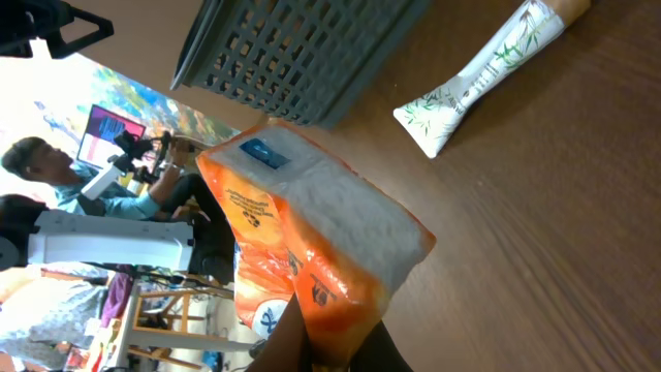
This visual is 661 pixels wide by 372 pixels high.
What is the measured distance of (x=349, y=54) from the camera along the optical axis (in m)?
0.563

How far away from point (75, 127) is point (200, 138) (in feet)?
2.853

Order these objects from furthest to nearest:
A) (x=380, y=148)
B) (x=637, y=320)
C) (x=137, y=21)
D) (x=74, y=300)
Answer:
(x=74, y=300), (x=137, y=21), (x=380, y=148), (x=637, y=320)

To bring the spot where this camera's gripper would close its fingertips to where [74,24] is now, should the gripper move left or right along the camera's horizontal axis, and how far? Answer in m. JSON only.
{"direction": "left", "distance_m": 0.298}

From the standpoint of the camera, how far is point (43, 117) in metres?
2.361

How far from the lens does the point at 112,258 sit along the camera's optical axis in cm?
47.3

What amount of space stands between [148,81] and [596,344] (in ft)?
3.271

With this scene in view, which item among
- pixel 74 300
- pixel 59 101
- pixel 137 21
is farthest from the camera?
pixel 59 101

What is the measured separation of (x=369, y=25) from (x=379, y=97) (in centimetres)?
11.6

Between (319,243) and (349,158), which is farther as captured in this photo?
(349,158)

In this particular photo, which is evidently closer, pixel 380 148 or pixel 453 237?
pixel 453 237

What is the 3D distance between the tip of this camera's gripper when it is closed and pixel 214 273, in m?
0.481

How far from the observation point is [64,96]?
91.40 inches

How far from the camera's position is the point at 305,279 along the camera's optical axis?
0.073 meters

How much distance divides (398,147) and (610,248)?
10.75 inches

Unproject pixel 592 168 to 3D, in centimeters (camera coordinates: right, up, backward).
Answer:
(22.1, 1.4, -27.7)

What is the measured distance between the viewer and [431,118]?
39.2 cm

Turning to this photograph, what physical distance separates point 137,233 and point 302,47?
375 millimetres

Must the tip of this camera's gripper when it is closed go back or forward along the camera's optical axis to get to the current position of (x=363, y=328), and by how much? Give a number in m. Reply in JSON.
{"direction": "back", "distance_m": 0.027}

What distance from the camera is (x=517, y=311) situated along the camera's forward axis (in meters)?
0.283

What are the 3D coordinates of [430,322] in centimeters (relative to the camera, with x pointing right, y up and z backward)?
(10.5, -14.1, -34.3)

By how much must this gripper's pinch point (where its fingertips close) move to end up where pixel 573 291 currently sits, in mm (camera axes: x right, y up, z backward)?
(192, -48, -163)

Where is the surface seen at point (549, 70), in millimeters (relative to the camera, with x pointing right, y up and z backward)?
(226, 116, -338)

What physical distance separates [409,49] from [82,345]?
2415 mm

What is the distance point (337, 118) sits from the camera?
0.638m

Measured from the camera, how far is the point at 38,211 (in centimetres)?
44.5

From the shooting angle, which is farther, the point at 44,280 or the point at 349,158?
the point at 44,280
